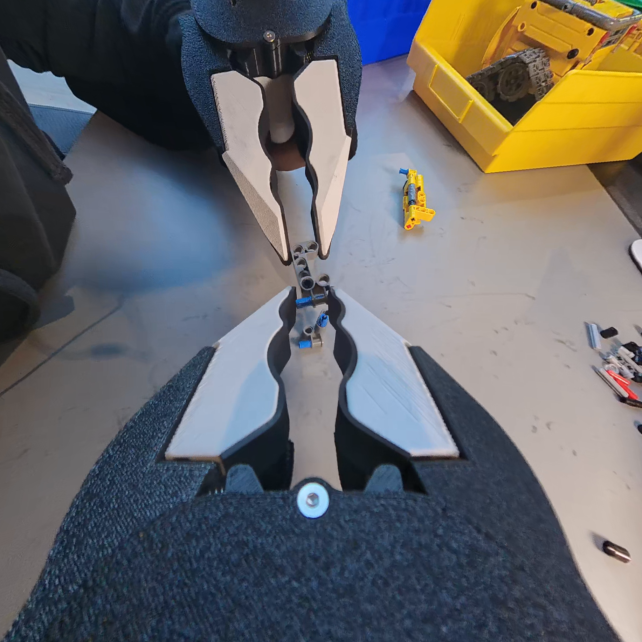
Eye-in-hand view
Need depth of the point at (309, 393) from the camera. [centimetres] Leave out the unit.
17.8
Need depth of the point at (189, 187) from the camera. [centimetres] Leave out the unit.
24.3
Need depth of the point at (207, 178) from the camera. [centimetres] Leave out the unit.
25.1
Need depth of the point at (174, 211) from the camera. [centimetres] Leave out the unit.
22.8
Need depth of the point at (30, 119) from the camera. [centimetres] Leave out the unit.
15.9
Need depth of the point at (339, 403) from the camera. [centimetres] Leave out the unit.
7.6
